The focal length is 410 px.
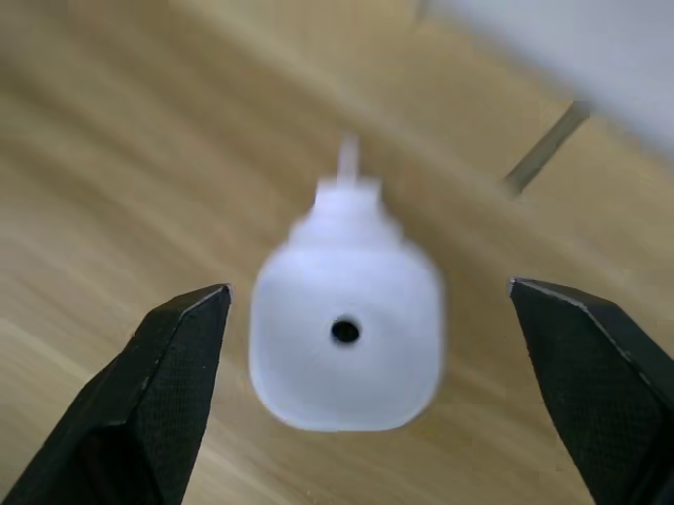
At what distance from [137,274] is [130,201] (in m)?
0.029

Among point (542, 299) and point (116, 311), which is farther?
point (116, 311)

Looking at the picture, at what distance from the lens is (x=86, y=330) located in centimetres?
16.3

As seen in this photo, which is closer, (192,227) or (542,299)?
(542,299)

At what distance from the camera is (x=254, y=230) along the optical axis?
158mm

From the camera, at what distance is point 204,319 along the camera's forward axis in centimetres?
8.5

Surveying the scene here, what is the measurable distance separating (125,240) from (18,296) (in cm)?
4.9

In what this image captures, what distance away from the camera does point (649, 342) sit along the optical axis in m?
0.067

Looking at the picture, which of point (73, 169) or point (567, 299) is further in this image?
point (73, 169)

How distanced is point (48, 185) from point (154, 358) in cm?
13.8

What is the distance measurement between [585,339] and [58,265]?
7.12 inches

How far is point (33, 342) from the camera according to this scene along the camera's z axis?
0.163 metres

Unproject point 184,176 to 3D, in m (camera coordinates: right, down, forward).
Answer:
(-0.061, -0.030, 0.163)

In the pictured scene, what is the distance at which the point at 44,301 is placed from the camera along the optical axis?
0.162m

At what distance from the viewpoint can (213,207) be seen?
16.2 centimetres

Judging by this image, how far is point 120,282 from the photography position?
162 mm

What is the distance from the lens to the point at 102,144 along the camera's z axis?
0.163 meters

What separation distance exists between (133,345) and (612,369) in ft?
0.257

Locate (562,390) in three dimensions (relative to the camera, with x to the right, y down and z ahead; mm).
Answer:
(44, 27, 79)

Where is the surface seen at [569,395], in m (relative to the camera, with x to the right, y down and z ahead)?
(0.044, 0.027, 0.077)

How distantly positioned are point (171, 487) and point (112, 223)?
0.126 m
